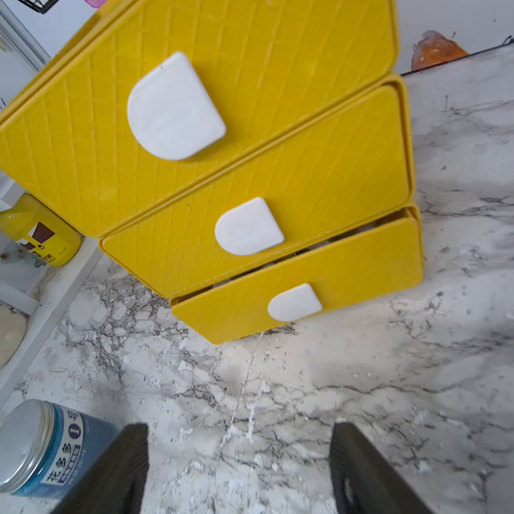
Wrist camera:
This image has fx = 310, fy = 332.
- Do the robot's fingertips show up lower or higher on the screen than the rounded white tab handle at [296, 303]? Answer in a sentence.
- The robot's fingertips are lower in the photo.
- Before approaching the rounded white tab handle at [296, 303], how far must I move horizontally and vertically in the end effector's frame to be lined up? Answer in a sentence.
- Move 5 centimetres to the right and 3 centimetres down.
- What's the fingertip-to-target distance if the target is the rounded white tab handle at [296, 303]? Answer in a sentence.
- I'd put it at 14 centimetres.
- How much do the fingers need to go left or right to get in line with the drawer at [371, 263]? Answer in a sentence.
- It's 9 centimetres to the right.
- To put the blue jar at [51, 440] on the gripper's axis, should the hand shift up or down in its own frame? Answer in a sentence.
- For pointing at the blue jar at [51, 440], the required vertical shift in the gripper's own frame is down.
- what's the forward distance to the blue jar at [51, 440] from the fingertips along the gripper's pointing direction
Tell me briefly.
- Around 9 centimetres to go.
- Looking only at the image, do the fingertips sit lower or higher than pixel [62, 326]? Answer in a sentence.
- The fingertips are lower in the image.
